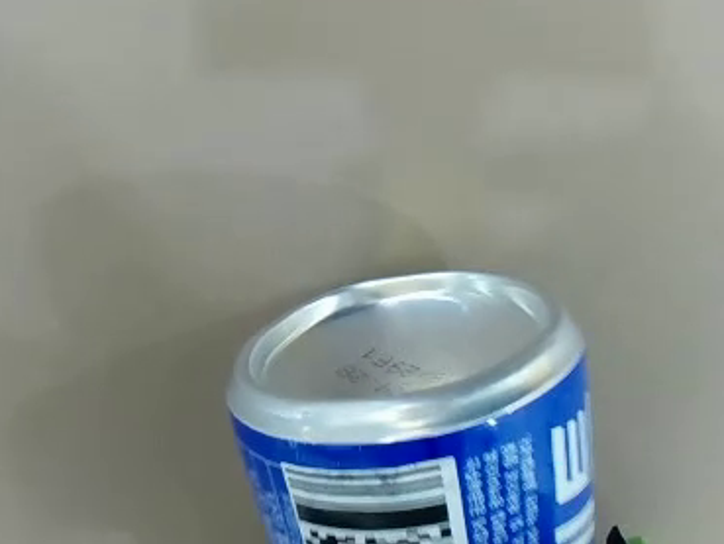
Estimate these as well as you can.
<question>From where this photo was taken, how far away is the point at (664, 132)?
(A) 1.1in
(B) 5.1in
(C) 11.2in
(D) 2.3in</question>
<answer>(B) 5.1in</answer>
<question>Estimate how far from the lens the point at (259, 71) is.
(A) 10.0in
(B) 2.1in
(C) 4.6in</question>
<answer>(C) 4.6in</answer>
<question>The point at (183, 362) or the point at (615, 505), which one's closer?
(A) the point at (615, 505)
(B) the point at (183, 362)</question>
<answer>(B) the point at (183, 362)</answer>
